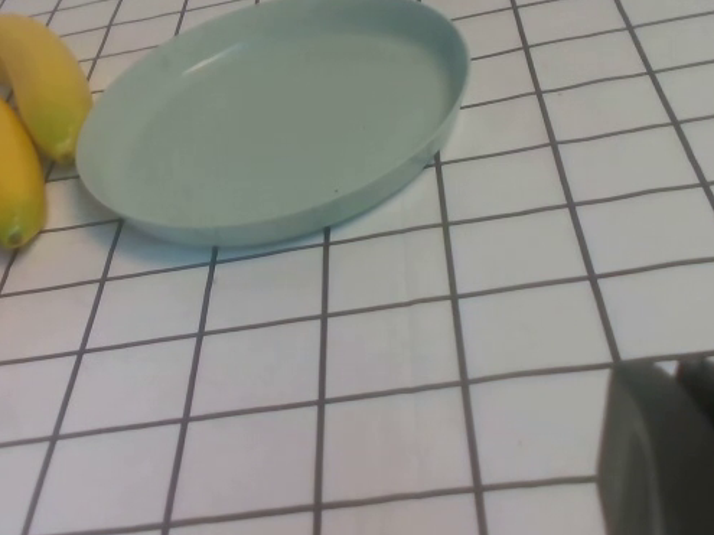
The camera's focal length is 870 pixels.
direct distance the surface at (250, 503)–the blue-green plate located at (270, 117):
22 cm.
the surface at (222, 414) camera range:
31 cm.
the surface at (296, 378) → the surface at (595, 149) length:
17 cm.
depth at the surface at (595, 149):
38 cm.
range to the blue-green plate located at (270, 117):
44 cm.
depth order the surface at (78, 310) vs the surface at (296, 378) - farther:
The surface at (78, 310).
the surface at (403, 499) range from camera:
27 cm.
3D dist the surface at (222, 414) to the surface at (483, 140):
18 cm.
